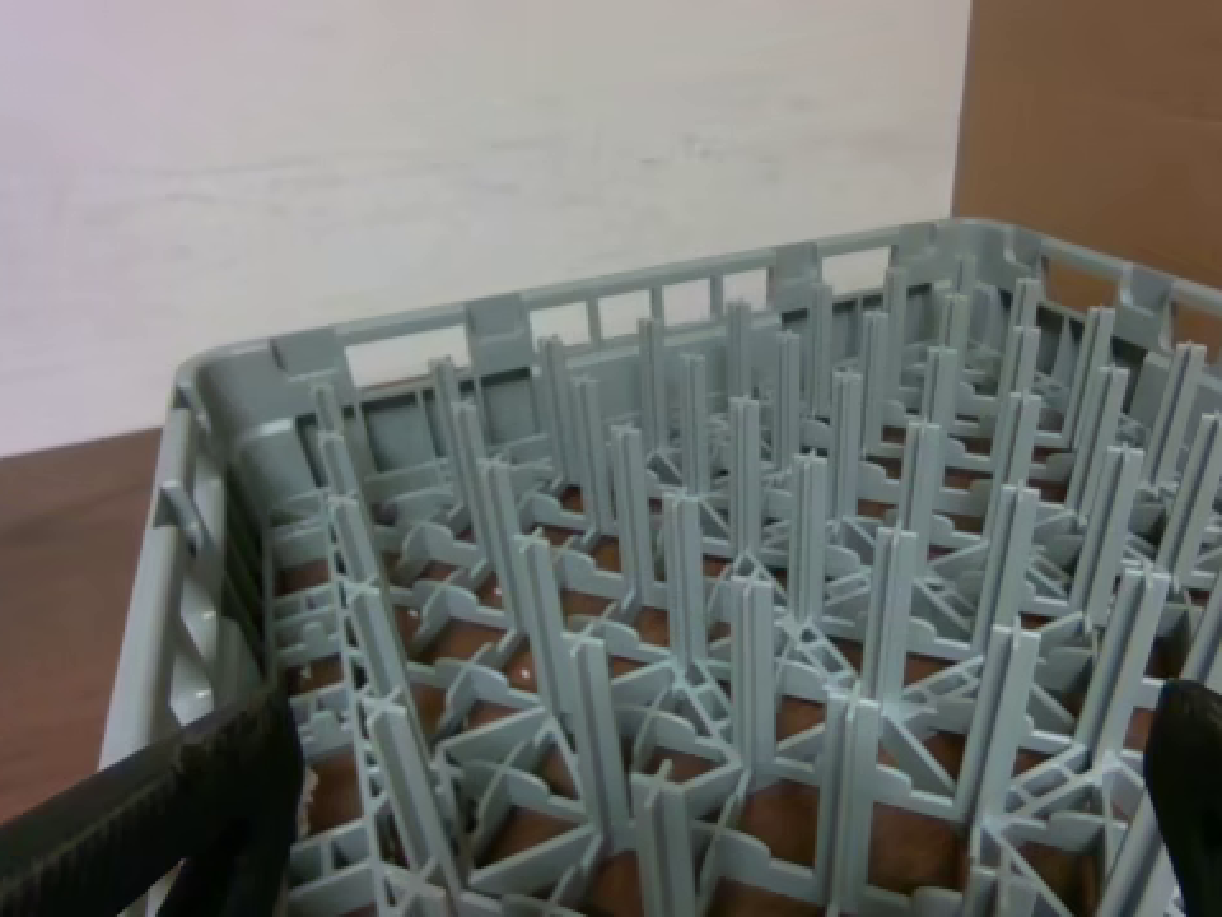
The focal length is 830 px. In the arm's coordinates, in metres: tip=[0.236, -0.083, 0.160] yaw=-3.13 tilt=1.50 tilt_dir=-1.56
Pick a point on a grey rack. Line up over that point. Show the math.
Grey rack: pixel (818, 543)
Where the gripper would land: below the image
Offset right in the image ≈ 0.030 m
Offset up in the image ≈ 0.206 m
Image right, in the arm's axes = (cos(yaw), sin(yaw)) = (cos(-3.13), sin(-3.13)) = (-1.000, -0.012)
Image up, in the arm's axes = (-sin(yaw), cos(yaw)) = (0.012, -1.000)
Move = offset right × image right + offset up × image up = 0.030 × (-1.000, -0.012) + 0.206 × (0.012, -1.000) = (-0.028, -0.206) m
Target = tip + move = (0.236, -0.083) + (-0.028, -0.206) = (0.208, -0.289) m
Length of the move = √((-0.028)² + (-0.206)²) = 0.208 m
Lined up before moving (within 0.02 m)? 0.208 ≥ 0.02, so no
